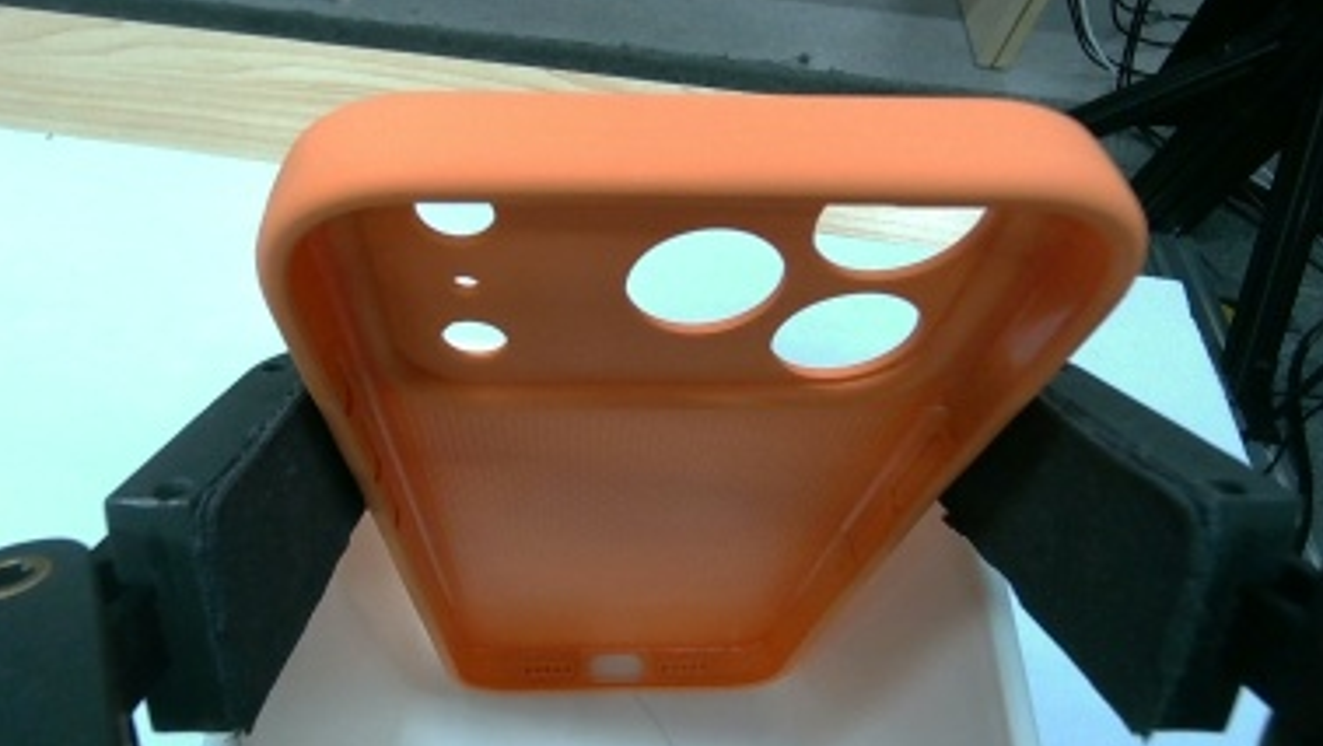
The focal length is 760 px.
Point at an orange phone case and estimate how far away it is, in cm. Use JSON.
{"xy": [645, 488], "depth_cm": 9.9}
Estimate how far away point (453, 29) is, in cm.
138.5
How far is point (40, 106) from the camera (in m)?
0.310
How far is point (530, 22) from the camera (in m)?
1.405
